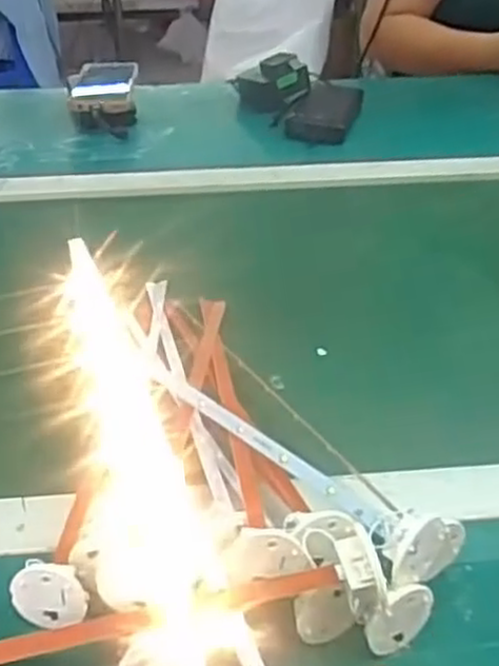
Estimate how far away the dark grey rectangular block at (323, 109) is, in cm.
95.2
